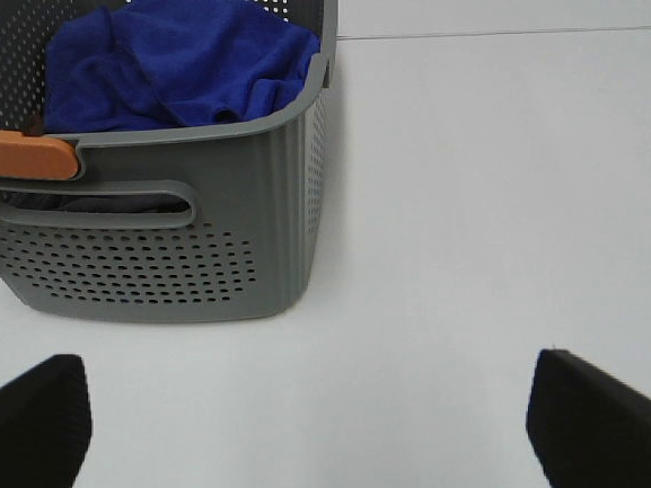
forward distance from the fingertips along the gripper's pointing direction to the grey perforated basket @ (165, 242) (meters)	0.217
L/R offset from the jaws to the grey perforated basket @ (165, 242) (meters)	left 0.085
